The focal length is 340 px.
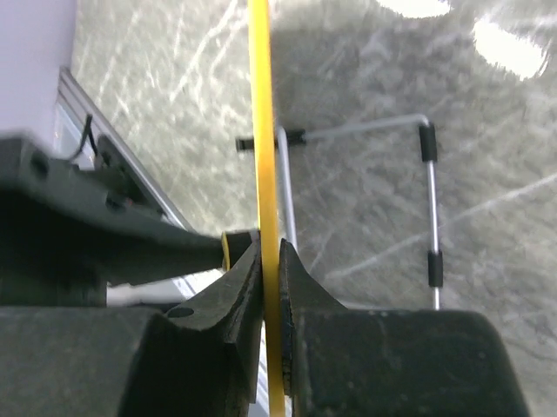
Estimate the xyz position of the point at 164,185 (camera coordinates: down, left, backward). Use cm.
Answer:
(-2.9, 16.8, -47.4)

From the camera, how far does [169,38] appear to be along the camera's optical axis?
1.350ft

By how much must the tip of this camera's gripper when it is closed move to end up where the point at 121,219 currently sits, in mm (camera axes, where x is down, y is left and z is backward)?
(-13, 59, 16)

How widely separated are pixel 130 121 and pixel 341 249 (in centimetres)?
38.3

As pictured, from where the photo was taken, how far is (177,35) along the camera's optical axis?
402 mm

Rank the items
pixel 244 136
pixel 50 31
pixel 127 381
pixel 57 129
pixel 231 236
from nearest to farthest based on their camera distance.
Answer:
1. pixel 127 381
2. pixel 231 236
3. pixel 244 136
4. pixel 50 31
5. pixel 57 129

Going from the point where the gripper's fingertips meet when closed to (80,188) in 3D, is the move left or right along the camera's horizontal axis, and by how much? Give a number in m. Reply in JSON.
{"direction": "left", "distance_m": 0.069}

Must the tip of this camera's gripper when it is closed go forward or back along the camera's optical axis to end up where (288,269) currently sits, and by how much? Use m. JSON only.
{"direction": "back", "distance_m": 0.043}

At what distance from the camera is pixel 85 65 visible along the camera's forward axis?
0.572m

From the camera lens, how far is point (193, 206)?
1.431 ft

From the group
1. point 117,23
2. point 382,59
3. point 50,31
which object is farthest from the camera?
point 50,31

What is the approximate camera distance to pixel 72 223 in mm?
120

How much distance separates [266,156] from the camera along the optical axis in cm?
11.1

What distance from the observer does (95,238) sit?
5.18 inches

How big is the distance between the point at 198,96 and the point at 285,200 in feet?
0.550

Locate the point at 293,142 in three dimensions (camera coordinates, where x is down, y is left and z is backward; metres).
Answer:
(-0.059, -0.008, -0.315)

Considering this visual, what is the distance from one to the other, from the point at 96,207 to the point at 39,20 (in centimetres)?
63.8

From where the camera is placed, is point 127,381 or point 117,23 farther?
point 117,23

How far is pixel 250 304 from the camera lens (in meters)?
0.087

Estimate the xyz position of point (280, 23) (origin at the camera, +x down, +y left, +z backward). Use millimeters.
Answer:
(-164, 4, -305)

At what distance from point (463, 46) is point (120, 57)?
0.463 meters

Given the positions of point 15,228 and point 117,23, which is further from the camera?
point 117,23

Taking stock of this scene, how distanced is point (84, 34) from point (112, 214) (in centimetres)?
57.6

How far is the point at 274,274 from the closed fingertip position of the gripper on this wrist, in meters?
0.046

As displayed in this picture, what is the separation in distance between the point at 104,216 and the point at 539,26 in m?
0.247

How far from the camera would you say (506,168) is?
8.42 inches
